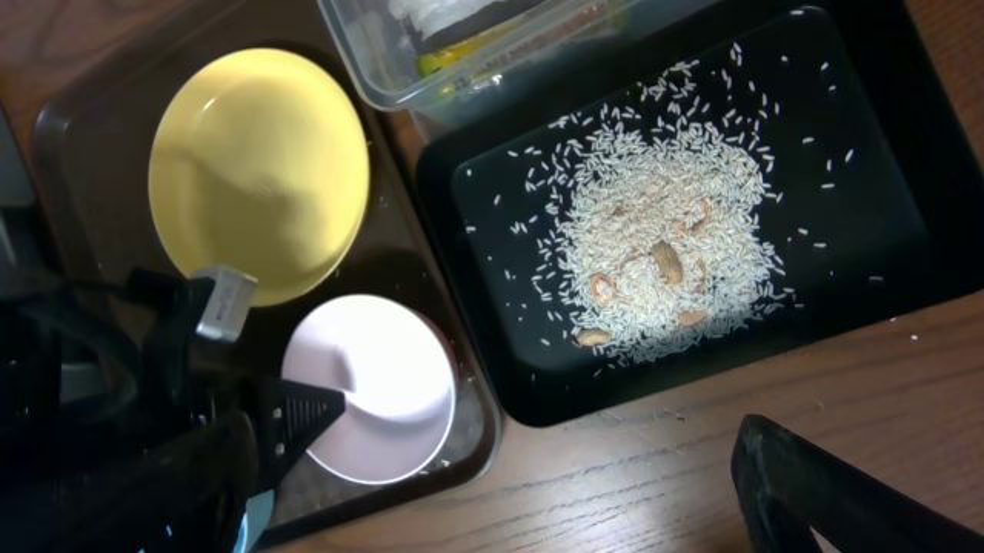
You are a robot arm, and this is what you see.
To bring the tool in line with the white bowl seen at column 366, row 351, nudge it left.
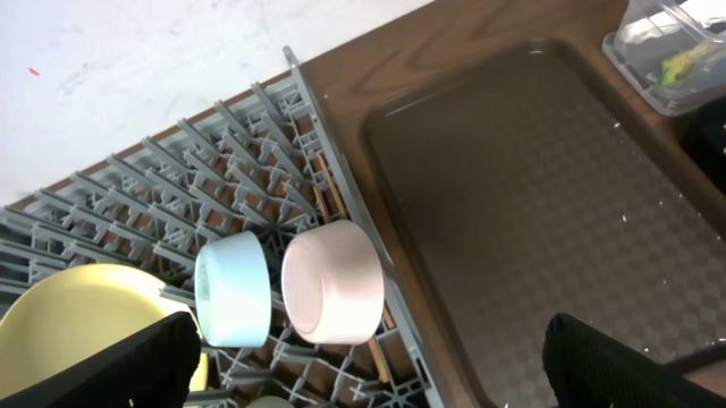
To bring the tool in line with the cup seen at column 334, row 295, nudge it left.
